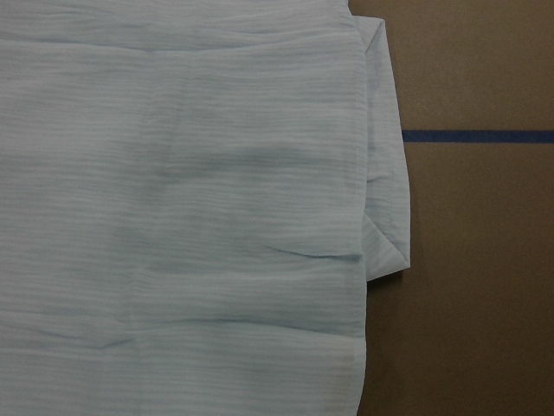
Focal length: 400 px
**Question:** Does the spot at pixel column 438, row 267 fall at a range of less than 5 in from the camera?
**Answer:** no

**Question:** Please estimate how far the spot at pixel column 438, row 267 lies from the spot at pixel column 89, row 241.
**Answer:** about 9.9 in

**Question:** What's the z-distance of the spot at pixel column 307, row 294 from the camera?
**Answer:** about 10.7 in

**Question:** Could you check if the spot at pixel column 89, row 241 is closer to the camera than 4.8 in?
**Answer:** no

